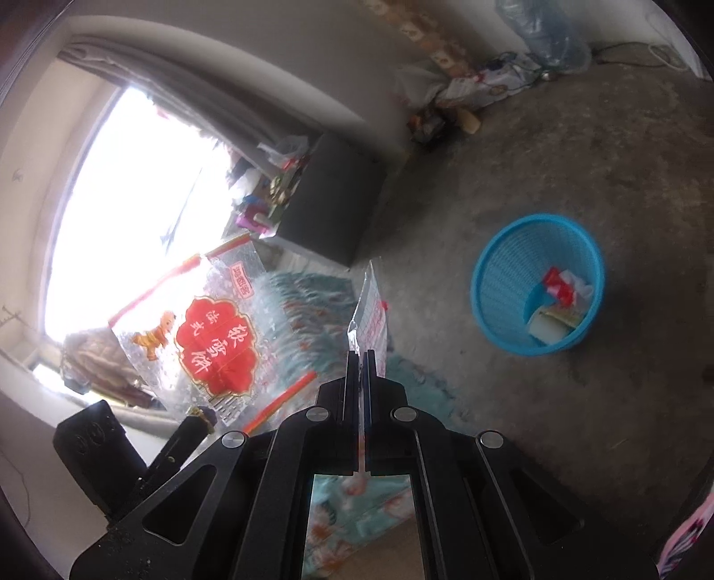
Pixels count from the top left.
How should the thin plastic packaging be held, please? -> Pinch it gently but securely.
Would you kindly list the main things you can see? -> I can see a black gripper, clear plastic packaging with red print, a blue basket, a grey cabinet, a window with a curtain, and patterned teal fabric.
Give an estimate of the distance between the dark cabinet near <330, 209> and point <379, 124>. -> 1.7 ft
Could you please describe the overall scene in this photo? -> A black gripper is holding a thin, clear piece of packaging in a room with a bare, dark floor and a bright window. Beyond it are a patterned teal fabric, a cabinet with items piled on top, and an open basket with some rubbish in it. More bags and odds and ends lie along the wall.
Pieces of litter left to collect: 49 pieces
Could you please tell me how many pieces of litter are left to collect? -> 49 pieces
